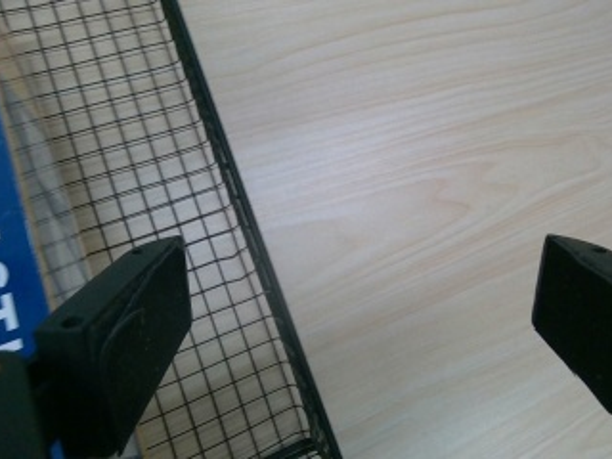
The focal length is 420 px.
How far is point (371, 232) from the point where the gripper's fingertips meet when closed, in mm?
135

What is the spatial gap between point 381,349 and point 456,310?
0.173 ft

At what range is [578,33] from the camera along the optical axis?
30.2 cm

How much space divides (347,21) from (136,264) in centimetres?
24.1

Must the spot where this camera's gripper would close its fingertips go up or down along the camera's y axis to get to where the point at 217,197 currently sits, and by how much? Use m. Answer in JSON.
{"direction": "up", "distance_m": 0.024}

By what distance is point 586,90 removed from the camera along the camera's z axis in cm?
29.5

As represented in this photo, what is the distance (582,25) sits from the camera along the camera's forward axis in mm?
304

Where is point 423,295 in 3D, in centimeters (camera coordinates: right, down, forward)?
(7.0, 3.9, 24.5)

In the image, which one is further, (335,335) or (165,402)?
(335,335)

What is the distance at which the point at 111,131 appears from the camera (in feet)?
0.752

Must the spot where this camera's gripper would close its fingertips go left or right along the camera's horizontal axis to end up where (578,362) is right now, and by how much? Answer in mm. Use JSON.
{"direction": "right", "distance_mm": 40}

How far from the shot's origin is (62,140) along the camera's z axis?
22.3cm

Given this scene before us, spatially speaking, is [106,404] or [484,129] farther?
[484,129]

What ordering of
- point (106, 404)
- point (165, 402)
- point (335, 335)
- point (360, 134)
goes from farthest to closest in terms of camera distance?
1. point (360, 134)
2. point (335, 335)
3. point (165, 402)
4. point (106, 404)

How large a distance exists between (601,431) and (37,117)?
37.8 centimetres

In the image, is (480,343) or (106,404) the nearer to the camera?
(106,404)

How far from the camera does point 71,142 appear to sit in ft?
0.735

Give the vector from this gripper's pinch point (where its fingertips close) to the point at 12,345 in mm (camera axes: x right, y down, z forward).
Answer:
(-94, 25, 3)

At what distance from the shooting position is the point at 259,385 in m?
0.221

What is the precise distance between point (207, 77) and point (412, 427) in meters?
0.232

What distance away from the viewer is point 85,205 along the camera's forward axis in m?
0.220

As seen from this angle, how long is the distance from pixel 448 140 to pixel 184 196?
0.168 metres

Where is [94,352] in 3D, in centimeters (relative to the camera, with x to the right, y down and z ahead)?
(-3.1, 1.8, 6.2)

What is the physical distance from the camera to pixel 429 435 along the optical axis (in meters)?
0.231

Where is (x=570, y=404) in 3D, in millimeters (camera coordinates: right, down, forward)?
(165, 109, 250)

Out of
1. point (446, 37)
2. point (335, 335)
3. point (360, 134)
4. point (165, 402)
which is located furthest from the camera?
point (446, 37)
